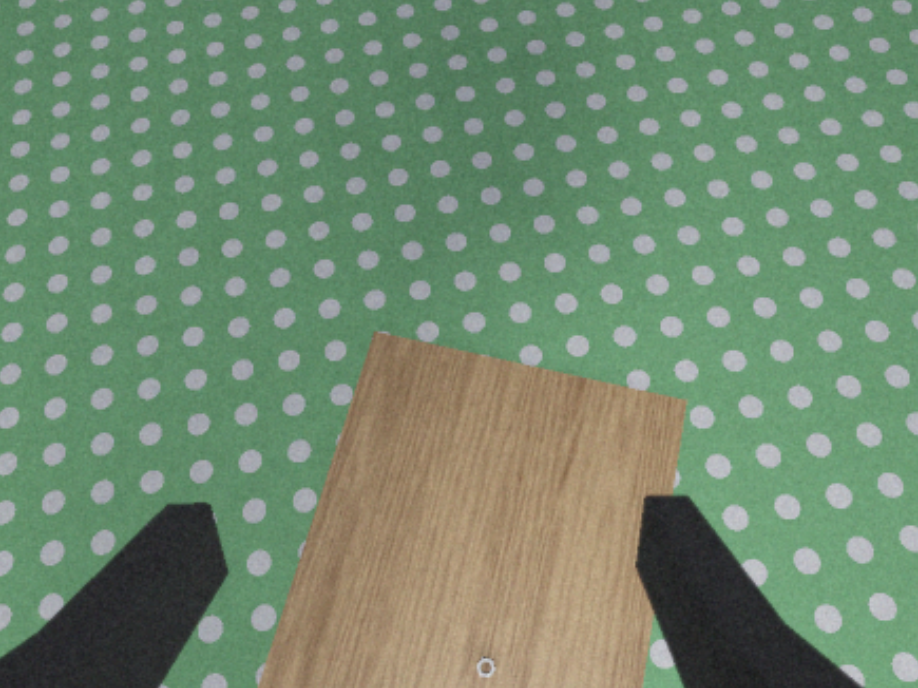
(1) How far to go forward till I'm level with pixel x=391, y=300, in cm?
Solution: 30.1 cm
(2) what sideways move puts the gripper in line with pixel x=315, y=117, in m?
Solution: Left by 0.120 m
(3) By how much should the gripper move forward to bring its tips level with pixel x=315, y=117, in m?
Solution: 0.410 m
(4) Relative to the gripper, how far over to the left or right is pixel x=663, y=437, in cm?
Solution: Right by 13.0 cm
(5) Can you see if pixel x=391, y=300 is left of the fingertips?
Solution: Yes
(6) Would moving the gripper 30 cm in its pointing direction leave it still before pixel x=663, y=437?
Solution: No
